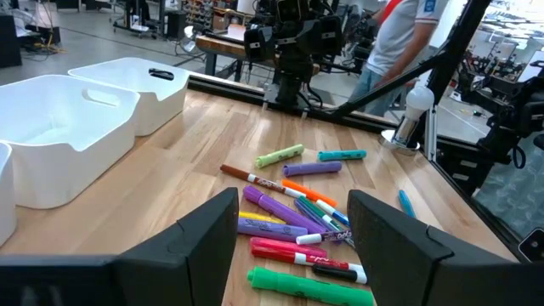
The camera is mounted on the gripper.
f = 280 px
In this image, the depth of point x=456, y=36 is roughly 62.7 centimeters.
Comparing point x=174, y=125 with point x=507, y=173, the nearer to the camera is point x=174, y=125.
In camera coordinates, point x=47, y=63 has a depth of 298.6 centimeters.
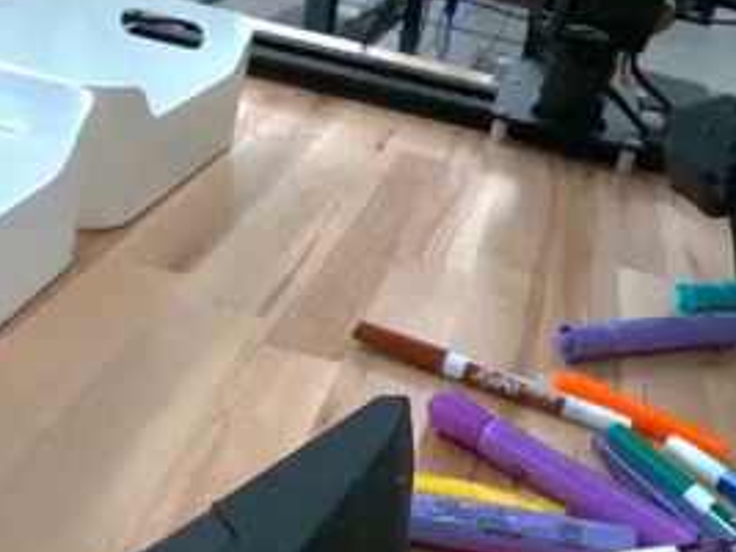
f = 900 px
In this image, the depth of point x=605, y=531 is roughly 31.1 centimeters.
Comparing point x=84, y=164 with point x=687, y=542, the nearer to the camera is point x=687, y=542.
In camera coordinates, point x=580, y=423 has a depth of 39.5 centimeters.
